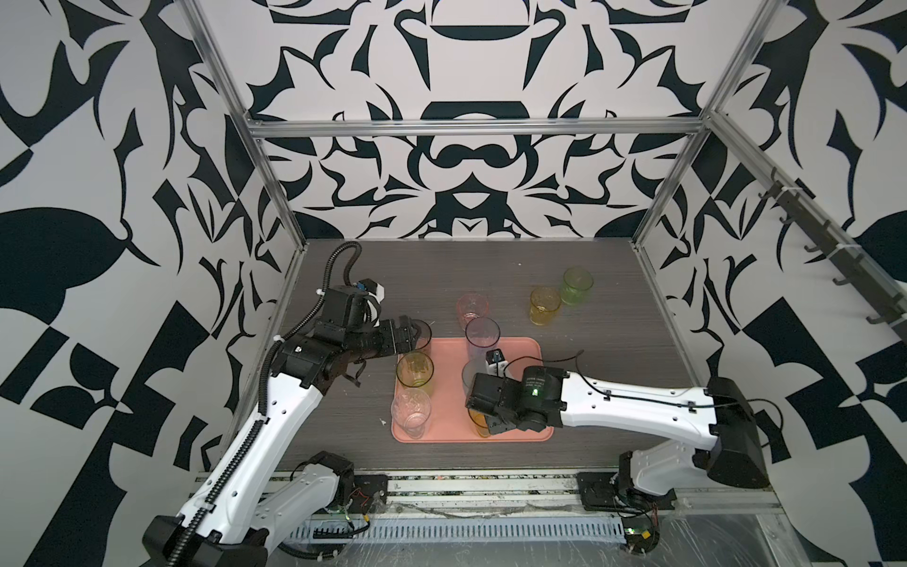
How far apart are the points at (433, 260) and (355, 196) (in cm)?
33.8
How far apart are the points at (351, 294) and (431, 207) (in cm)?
69.4
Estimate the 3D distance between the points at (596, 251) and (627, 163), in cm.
30.9
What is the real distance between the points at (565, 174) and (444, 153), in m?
0.379
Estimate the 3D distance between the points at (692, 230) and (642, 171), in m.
0.229
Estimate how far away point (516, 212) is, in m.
1.207
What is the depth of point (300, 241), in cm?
125.5
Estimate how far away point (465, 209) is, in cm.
119.5
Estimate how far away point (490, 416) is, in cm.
58.3
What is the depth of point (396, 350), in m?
0.641
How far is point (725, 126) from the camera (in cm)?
86.6
